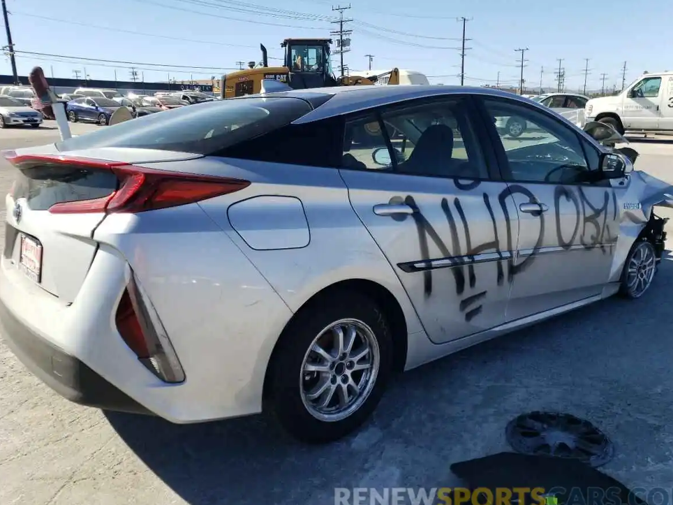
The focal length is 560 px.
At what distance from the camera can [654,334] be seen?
3825 millimetres

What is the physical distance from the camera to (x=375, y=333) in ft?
8.55

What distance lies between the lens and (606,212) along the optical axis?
150 inches

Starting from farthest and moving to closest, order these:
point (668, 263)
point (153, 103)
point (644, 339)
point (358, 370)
point (153, 103) → point (668, 263) → point (644, 339) → point (358, 370)

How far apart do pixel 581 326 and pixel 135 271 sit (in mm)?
3210

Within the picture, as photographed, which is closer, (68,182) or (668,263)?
(68,182)

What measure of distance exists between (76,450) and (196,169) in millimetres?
1448

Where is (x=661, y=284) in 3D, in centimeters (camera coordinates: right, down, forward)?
(284, 28, 486)

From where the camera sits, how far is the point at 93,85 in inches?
2665

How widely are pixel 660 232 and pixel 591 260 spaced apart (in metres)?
1.33

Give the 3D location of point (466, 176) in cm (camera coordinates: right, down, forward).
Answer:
(70, -41, 300)

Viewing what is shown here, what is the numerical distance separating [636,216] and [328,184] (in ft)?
9.32

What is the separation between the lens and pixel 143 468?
96.3 inches

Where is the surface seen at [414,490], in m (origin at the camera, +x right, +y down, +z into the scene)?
(0.32, 0.98, 2.31)

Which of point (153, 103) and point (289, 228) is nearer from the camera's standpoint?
point (289, 228)

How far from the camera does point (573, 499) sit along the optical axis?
208 cm

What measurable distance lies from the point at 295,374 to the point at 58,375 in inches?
35.1

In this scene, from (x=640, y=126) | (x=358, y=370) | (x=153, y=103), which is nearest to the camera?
(x=358, y=370)

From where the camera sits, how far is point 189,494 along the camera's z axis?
2.29 m

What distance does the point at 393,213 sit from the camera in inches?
102

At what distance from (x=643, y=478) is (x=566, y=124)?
2343mm

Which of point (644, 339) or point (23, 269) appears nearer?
point (23, 269)

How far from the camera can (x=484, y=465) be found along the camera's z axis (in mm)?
2338
